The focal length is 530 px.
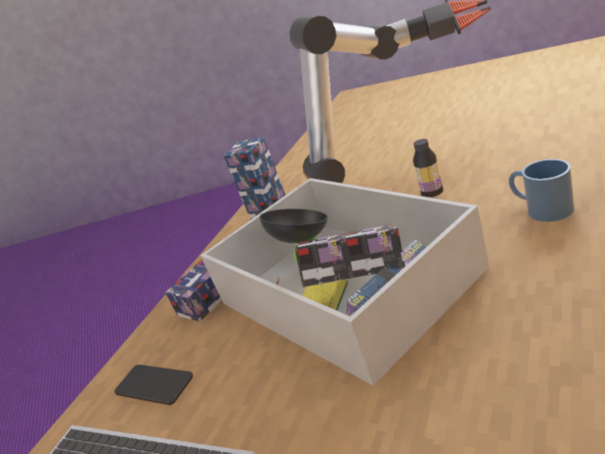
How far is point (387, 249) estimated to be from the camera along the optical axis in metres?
0.832

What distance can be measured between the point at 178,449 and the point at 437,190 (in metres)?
0.731

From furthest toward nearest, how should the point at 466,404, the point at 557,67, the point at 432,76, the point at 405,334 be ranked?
the point at 432,76, the point at 557,67, the point at 405,334, the point at 466,404

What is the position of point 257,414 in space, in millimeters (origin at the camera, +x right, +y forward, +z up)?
(-67, 784, -276)

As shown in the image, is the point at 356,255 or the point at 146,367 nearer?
the point at 356,255

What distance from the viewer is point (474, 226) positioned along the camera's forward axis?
858 millimetres

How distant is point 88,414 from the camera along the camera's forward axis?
0.900 m

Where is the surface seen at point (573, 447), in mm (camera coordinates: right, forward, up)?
(296, 604, -242)

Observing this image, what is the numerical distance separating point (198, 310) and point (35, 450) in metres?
0.359

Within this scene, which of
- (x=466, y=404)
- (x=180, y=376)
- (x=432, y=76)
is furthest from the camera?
(x=432, y=76)

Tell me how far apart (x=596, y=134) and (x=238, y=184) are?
77.5 centimetres

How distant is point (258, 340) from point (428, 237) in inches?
13.84

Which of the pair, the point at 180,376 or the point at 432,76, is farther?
the point at 432,76

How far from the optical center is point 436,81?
1.800 m

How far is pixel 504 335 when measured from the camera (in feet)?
2.528

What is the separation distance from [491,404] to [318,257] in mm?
315

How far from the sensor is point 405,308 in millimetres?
780

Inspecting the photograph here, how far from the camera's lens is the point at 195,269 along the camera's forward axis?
1.089 m

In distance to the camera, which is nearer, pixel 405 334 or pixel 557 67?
pixel 405 334

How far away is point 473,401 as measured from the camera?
0.693 m

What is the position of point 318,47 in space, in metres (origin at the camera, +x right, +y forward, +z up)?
(0.031, 1.059, 0.355)

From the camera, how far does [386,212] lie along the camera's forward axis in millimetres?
1012

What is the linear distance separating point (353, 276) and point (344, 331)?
12.3 cm
